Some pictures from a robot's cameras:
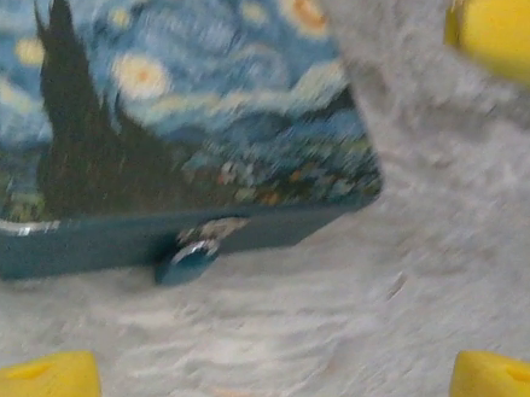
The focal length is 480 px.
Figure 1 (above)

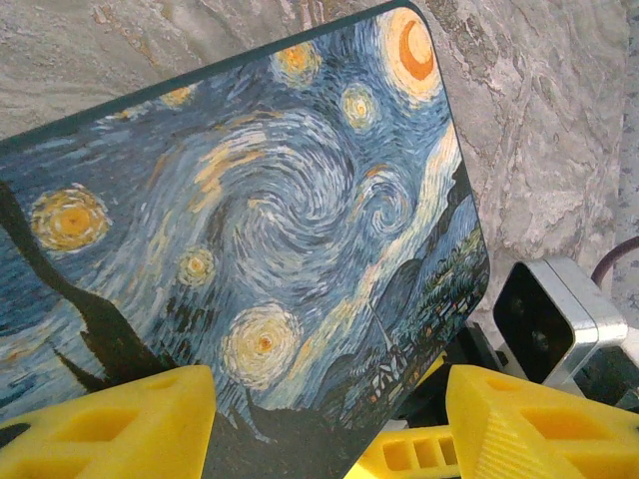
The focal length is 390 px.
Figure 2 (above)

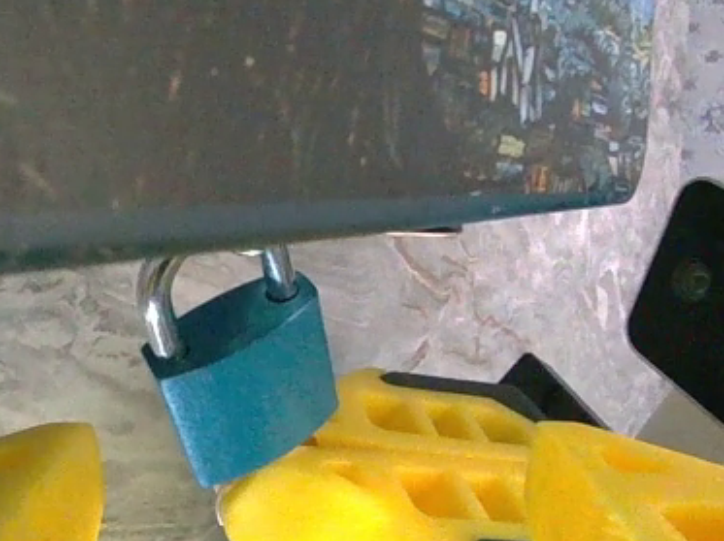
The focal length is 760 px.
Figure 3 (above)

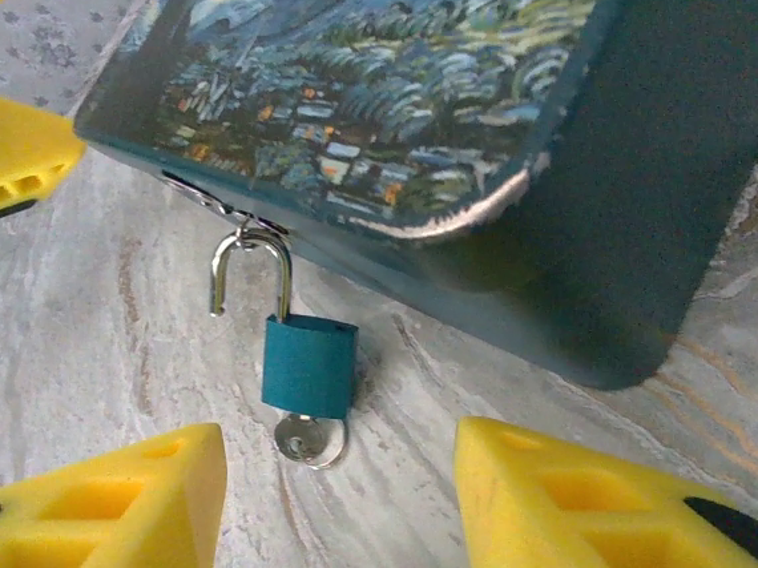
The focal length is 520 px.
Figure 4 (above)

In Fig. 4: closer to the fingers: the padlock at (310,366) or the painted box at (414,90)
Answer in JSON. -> {"answer": "padlock"}
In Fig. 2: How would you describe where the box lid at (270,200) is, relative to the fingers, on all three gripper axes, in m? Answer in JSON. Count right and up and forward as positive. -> {"right_m": -0.016, "up_m": 0.037, "forward_m": 0.028}
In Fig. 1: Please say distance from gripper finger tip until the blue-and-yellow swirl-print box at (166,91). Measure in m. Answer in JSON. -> {"answer_m": 0.134}
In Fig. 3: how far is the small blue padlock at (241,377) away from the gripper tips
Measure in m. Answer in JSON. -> {"answer_m": 0.017}
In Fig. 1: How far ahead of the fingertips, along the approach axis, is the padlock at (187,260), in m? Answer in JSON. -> {"answer_m": 0.114}
